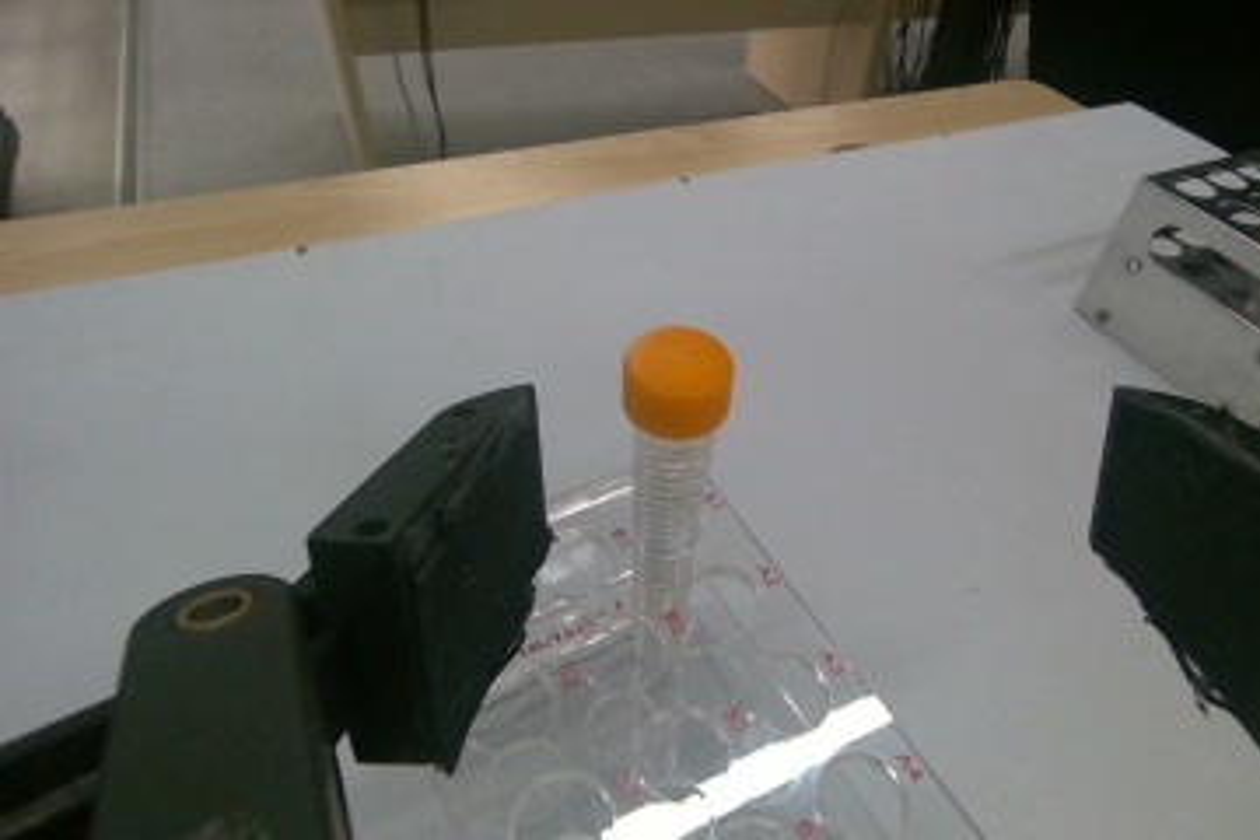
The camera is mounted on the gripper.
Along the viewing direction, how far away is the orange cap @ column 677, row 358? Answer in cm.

Looks like 14.1 cm.

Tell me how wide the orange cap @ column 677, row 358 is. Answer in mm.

About 19 mm, judging by the image.

